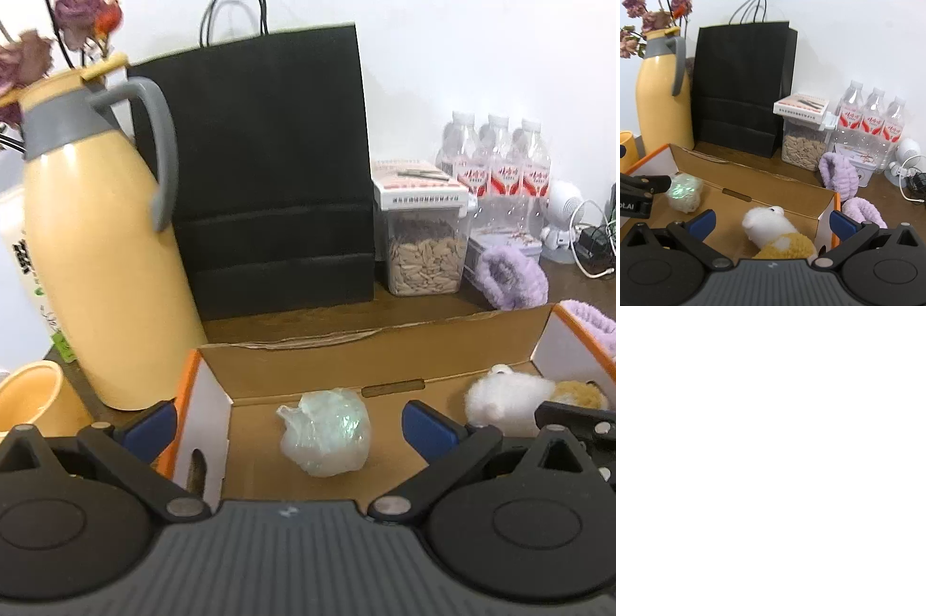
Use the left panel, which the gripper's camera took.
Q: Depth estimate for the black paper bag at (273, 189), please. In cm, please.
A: 37.9 centimetres
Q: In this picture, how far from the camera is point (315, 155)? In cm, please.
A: 35.7 centimetres
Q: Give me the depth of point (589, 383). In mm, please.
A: 206 millimetres
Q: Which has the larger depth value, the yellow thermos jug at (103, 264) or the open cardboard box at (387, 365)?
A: The open cardboard box
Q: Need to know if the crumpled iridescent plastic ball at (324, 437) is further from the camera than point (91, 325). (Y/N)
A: N
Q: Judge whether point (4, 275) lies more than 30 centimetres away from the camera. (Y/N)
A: Y
